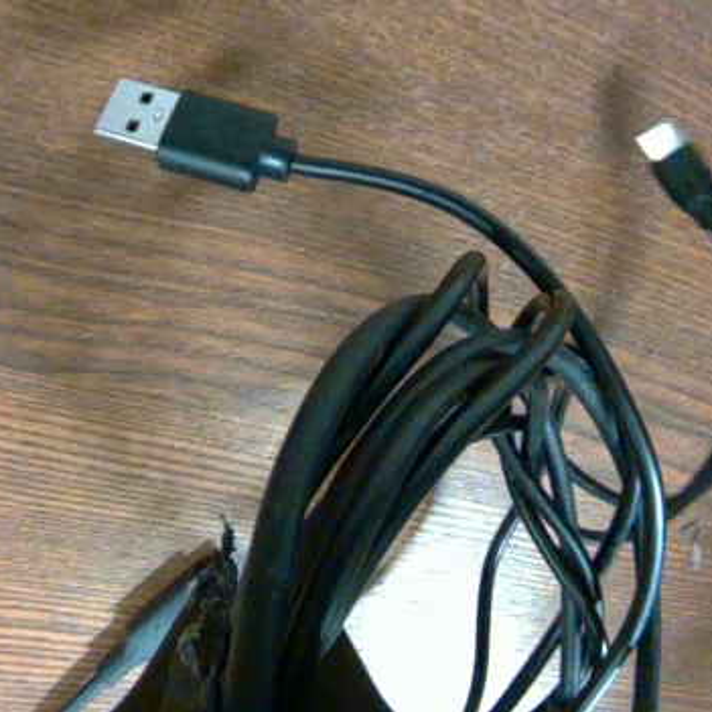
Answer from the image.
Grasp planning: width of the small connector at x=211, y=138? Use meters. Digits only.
0.015

